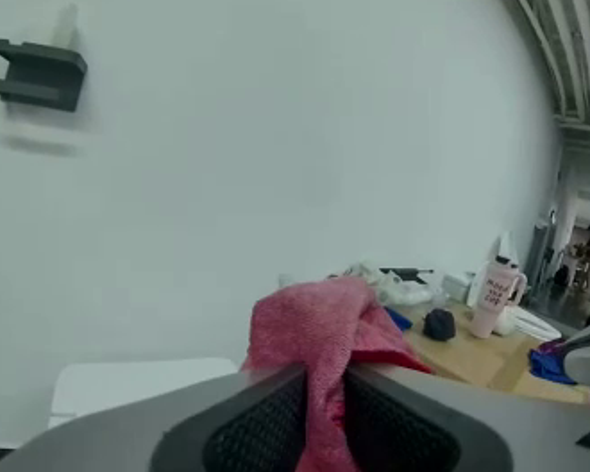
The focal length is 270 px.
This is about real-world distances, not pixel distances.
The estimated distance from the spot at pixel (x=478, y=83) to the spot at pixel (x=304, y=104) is 40.8 inches.
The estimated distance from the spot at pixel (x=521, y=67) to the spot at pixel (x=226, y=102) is 79.3 inches.
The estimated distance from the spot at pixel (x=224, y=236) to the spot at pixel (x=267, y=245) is 4.8 inches.
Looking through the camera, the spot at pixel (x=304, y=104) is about 26.3 inches away.
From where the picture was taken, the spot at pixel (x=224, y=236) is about 26.0 inches away.
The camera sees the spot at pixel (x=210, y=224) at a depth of 24.9 inches.
